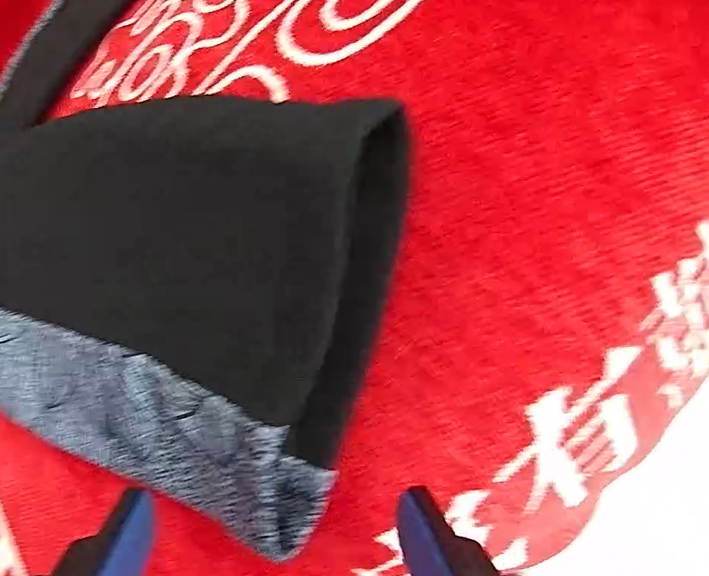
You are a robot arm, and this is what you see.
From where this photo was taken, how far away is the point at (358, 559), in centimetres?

About 11.9 cm.

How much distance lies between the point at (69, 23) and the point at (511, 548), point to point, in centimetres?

About 36.3 cm.

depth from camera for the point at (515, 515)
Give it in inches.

About 4.4 in.

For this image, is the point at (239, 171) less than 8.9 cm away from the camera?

No.

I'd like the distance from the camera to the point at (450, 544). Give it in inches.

About 3.1 in.

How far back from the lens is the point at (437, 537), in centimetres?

About 8.1 cm.

